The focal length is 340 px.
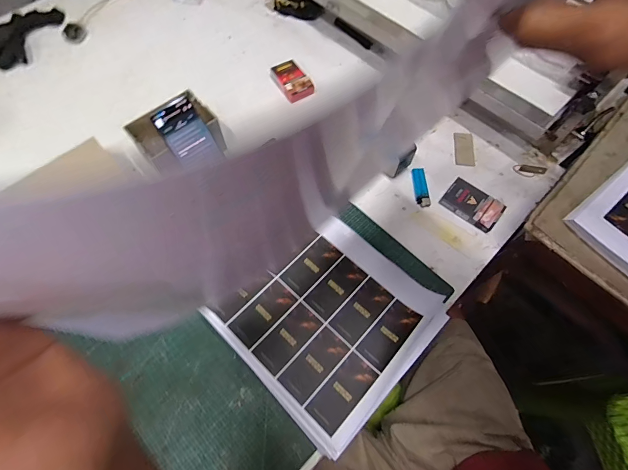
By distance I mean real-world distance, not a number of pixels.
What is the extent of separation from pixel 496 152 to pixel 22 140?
97.9cm

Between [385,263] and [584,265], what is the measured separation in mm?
284

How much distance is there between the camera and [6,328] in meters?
0.17

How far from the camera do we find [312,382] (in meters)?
0.45

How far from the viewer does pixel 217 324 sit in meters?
0.49

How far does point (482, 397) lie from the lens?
0.57 metres

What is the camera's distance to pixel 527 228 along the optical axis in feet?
1.72

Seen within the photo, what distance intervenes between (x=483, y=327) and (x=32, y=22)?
62.22 inches

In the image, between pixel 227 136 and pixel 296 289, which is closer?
pixel 296 289

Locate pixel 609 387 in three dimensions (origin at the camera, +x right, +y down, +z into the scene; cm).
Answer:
(80.6, 41.5, 92.1)

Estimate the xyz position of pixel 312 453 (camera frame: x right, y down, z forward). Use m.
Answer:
(-0.002, 0.304, 0.470)

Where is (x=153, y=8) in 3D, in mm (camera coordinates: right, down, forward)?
(-428, -605, 901)

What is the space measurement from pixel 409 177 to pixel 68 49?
863 mm

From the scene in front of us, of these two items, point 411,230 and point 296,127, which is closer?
point 411,230

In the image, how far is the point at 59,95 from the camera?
757 mm

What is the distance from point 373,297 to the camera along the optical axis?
49.9 centimetres

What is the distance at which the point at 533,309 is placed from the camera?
110.2 centimetres

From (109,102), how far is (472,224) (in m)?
0.82

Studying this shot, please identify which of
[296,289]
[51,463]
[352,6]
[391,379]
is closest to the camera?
[51,463]

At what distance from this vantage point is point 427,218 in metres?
0.62

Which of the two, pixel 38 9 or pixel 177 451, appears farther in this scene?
pixel 38 9

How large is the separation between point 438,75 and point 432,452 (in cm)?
66.4

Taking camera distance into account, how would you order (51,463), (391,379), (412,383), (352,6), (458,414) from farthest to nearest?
1. (352,6)
2. (412,383)
3. (458,414)
4. (391,379)
5. (51,463)
